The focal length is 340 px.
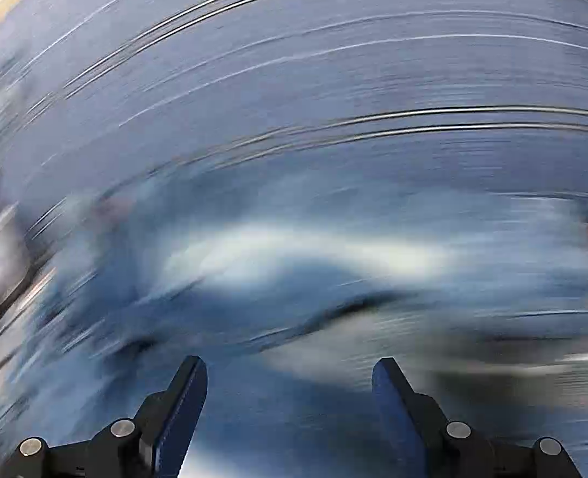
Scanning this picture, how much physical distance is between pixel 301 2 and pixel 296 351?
344mm

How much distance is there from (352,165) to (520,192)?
19.0cm

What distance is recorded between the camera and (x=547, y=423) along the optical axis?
0.180m

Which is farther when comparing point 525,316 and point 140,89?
point 140,89

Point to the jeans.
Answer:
(293, 270)

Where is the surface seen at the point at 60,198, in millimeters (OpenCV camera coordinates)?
(-388, -77, 458)

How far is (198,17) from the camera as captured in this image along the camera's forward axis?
11.94 inches

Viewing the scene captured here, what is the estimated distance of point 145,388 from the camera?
0.985 feet

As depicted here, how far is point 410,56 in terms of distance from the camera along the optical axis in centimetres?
28.0

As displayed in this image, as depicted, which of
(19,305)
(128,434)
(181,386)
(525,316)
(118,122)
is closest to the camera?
(128,434)

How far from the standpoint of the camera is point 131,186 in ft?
1.379

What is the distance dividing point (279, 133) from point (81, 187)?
322mm

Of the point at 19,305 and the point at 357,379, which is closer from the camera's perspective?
the point at 357,379

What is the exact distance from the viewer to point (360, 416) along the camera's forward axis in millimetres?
238

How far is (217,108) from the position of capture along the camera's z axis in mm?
349

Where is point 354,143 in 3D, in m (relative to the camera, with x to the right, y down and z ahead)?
(0.062, -0.099, 0.336)

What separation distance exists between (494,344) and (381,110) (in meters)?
0.245

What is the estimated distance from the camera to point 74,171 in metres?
0.428
